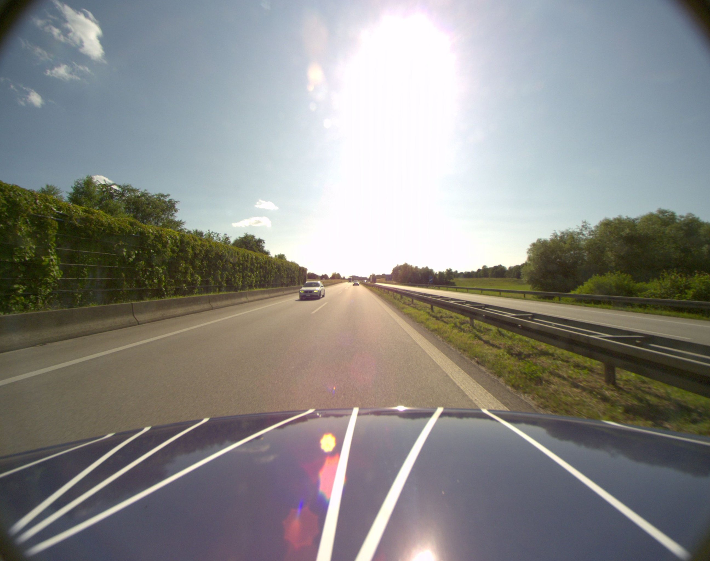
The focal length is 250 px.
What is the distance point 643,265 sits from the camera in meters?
33.8

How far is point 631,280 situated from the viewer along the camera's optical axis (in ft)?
57.5

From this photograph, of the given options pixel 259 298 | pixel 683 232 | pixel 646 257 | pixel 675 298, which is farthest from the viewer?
pixel 683 232

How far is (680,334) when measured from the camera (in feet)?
26.3

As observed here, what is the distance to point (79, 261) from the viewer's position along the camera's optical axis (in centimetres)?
940

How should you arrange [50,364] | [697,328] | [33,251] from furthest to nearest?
[697,328], [33,251], [50,364]

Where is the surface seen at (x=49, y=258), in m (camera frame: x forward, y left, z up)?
(8.31, 10.22, 0.84)

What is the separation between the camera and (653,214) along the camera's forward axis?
133ft

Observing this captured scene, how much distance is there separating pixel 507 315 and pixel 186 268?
18038mm

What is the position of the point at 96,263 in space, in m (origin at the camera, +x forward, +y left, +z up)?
(10.01, 10.45, 0.78)

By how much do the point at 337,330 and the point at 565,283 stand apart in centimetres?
3927

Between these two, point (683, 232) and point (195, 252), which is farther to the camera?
point (683, 232)

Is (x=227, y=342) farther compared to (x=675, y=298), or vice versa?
(x=675, y=298)

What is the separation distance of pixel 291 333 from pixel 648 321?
1475 cm

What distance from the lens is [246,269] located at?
23.2 meters

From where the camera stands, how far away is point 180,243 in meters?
14.5

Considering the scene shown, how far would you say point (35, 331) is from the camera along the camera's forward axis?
6.71 m

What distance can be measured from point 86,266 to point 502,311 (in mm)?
18350

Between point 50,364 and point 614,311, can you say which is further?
point 614,311

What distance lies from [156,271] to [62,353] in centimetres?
732

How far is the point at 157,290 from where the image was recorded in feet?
42.4

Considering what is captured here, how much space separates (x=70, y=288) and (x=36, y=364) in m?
5.29

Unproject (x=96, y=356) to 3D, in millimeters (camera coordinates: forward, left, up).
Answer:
(6043, 6291, -1766)
